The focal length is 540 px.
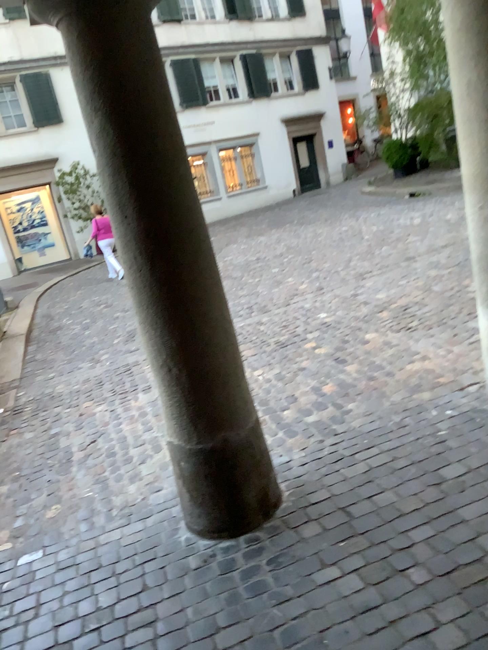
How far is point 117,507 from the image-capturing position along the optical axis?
2.71 metres

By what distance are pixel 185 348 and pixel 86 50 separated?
1.11 metres

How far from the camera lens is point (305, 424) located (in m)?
3.07

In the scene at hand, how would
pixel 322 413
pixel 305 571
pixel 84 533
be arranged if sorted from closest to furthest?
pixel 305 571, pixel 84 533, pixel 322 413

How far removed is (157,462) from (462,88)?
8.18 ft

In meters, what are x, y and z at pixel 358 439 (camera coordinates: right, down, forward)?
(0.59, 0.62, 2.75)

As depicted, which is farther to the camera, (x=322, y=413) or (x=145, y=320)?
(x=322, y=413)

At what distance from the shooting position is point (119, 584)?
2.11m

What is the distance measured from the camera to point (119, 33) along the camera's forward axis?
1850 millimetres

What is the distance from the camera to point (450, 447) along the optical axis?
2490 millimetres

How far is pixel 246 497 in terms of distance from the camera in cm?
225

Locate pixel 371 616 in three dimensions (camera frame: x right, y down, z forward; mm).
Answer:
(401, 935, 1680)

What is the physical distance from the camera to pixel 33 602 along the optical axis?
214 centimetres

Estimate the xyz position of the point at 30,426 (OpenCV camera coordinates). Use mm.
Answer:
(-1676, 859, 4250)

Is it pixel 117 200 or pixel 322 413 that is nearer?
pixel 117 200

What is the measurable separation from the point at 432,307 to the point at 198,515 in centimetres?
295

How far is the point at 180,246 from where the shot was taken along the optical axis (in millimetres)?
2004

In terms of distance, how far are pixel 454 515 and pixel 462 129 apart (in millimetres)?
1693

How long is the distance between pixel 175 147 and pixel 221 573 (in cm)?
161

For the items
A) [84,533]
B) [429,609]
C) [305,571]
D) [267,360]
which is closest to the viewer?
[429,609]

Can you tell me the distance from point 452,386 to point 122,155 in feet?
7.33

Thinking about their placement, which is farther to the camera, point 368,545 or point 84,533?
point 84,533

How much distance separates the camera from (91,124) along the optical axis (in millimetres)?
1960
